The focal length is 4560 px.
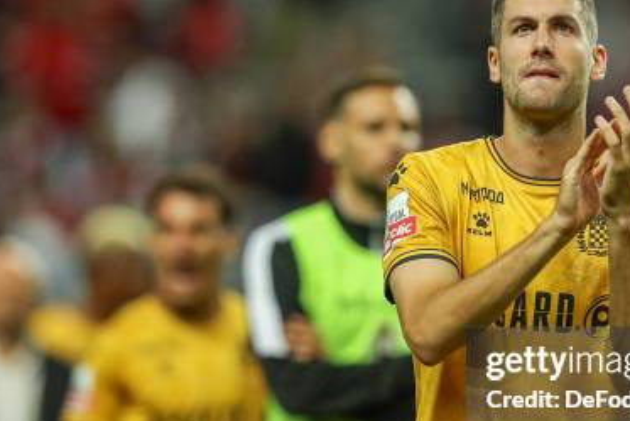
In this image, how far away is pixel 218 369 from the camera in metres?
16.8

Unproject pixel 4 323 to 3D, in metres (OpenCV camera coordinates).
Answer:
(-1.34, 0.49, 19.73)

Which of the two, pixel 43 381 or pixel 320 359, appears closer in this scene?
pixel 320 359

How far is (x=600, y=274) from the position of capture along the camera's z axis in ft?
35.7

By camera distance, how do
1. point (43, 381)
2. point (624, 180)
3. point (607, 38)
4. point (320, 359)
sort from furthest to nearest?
point (607, 38) → point (43, 381) → point (320, 359) → point (624, 180)

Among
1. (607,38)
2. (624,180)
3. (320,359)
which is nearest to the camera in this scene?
(624,180)

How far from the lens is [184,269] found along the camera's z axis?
17.0m

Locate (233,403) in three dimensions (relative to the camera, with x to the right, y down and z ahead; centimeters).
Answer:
(-30, 71, 1675)

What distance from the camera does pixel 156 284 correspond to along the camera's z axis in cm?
1877

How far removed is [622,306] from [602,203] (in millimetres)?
285

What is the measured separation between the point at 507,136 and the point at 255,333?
170 inches

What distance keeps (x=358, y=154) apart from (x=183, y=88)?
19841mm

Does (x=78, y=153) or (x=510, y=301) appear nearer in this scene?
(x=510, y=301)

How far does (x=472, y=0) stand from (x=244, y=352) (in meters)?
17.4

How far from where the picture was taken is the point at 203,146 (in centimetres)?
3349

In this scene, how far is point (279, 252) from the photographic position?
15.4 meters

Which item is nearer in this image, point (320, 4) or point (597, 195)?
point (597, 195)

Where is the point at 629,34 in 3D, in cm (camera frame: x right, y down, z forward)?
(223, -125, 3240)

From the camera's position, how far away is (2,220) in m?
31.6

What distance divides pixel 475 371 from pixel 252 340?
16.6ft

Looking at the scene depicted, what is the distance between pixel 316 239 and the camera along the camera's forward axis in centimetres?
1554

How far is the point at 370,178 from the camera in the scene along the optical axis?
1560 centimetres

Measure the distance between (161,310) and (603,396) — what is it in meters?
6.59
